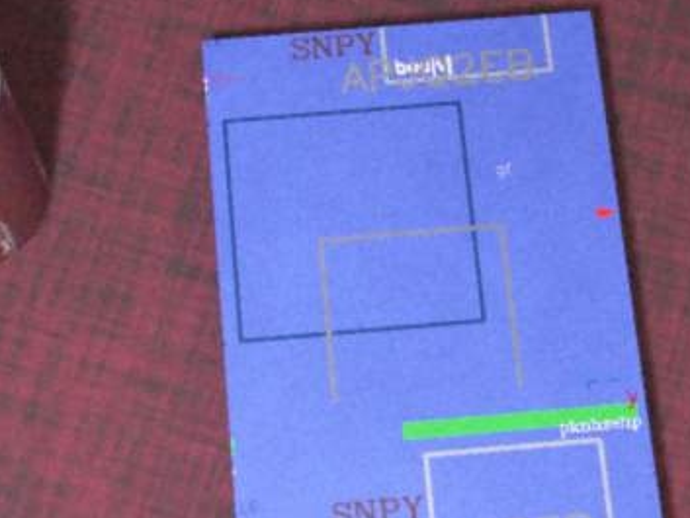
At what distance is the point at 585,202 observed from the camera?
28.68 inches

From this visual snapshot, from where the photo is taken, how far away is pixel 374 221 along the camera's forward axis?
725 millimetres

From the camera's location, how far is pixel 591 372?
2.319 ft

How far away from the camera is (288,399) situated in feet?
2.31

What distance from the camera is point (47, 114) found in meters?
0.76

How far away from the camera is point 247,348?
0.71m

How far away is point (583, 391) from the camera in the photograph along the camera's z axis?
70.4 cm
